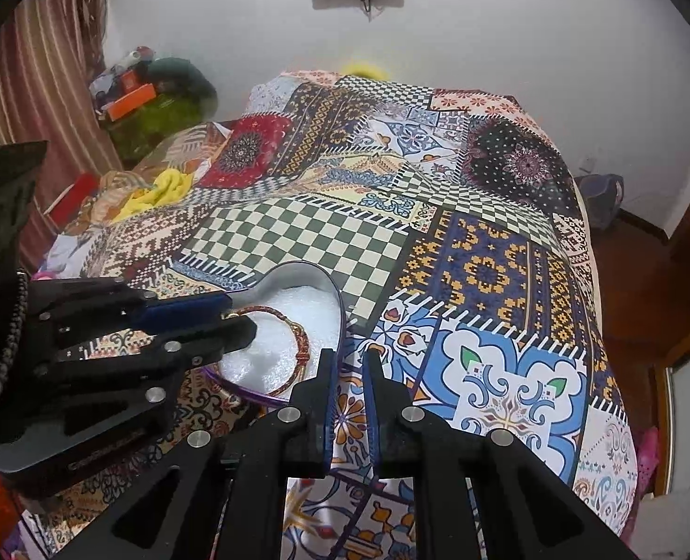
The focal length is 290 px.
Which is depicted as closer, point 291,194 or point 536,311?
point 536,311

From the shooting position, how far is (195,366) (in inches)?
4.35

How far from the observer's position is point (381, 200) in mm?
282

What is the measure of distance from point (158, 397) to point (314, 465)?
59 mm

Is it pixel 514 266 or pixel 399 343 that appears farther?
pixel 514 266

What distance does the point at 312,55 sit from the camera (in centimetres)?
109.4

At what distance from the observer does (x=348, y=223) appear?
0.854ft

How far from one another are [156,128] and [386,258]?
1.62 meters

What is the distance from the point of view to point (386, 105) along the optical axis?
590 mm

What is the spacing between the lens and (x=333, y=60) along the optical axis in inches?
43.46

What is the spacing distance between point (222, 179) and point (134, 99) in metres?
1.20

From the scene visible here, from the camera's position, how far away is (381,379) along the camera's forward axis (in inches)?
3.94

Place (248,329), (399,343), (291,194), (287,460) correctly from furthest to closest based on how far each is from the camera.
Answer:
(291,194)
(399,343)
(248,329)
(287,460)

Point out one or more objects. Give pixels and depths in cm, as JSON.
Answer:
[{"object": "yellow cloth", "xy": [162, 189], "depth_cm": 54.0}]

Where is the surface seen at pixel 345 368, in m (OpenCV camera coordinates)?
(0.000, 0.057, 0.181)

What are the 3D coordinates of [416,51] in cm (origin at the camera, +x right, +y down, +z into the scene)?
(31.9, -102.8, 96.3)

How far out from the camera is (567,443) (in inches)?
5.01

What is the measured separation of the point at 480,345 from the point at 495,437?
132 millimetres
